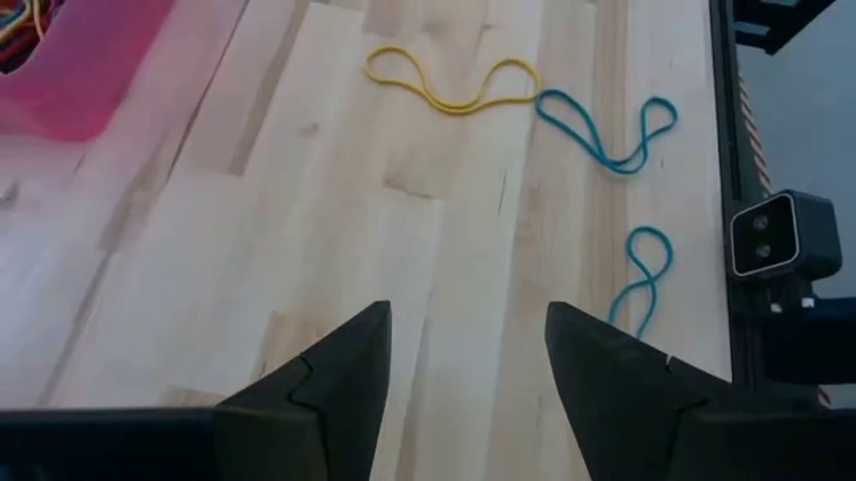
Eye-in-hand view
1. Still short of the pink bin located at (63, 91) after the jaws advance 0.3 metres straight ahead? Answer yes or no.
No
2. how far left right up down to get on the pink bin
Left: 0.220 metres, then up: 0.055 metres
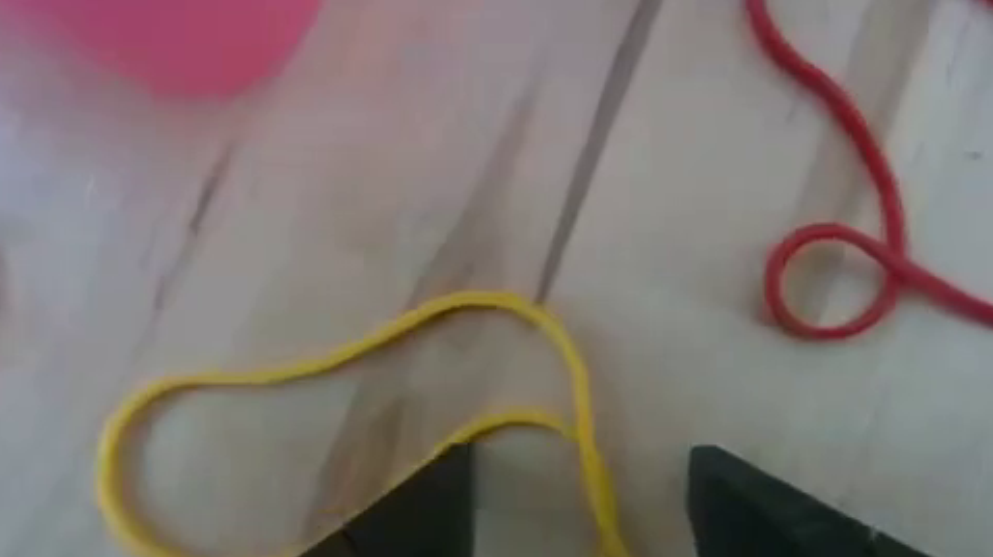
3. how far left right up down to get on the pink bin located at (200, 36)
Left: 0.058 metres, then up: 0.067 metres
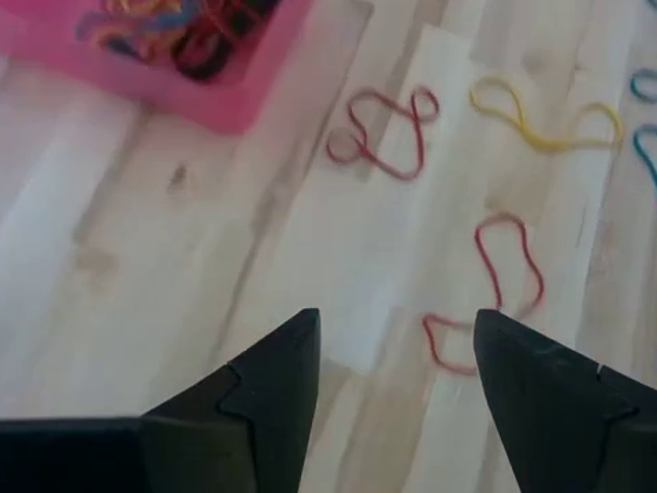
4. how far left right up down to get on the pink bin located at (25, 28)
Left: 0.225 metres, then up: 0.094 metres
